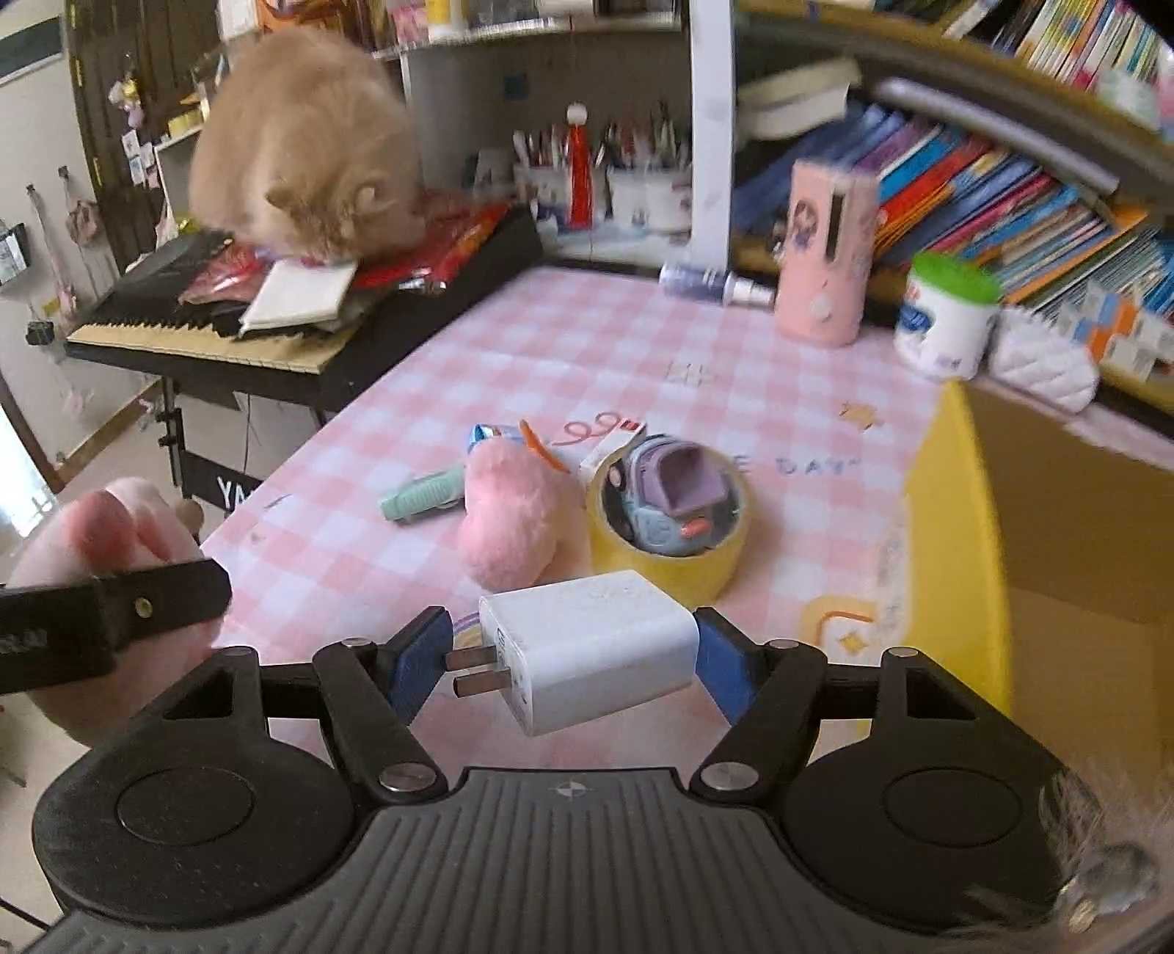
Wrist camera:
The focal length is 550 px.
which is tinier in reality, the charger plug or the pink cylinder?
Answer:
The charger plug.
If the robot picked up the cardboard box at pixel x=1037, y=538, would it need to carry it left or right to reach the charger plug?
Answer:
Left.
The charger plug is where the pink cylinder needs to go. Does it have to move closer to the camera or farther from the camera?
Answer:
Closer.
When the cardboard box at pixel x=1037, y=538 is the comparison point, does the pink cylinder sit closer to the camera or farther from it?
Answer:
Farther.
